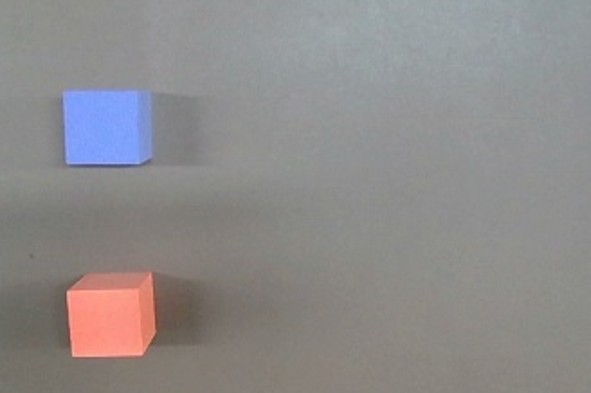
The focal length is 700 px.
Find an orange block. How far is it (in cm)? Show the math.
Position in the image: (110, 318)
Opposite edges: (111, 273), (111, 357)
Size in the image = 357 - 273 = 84 px
Physical size ≈ 7.5 cm
Distance = focal length · physical size / size in the image = 700 · 7.5 / 84 = 62.5 cm
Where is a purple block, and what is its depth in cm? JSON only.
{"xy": [103, 130], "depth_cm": 56.6}
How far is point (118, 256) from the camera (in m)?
0.646
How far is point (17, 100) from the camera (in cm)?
61.9
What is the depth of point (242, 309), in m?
0.657
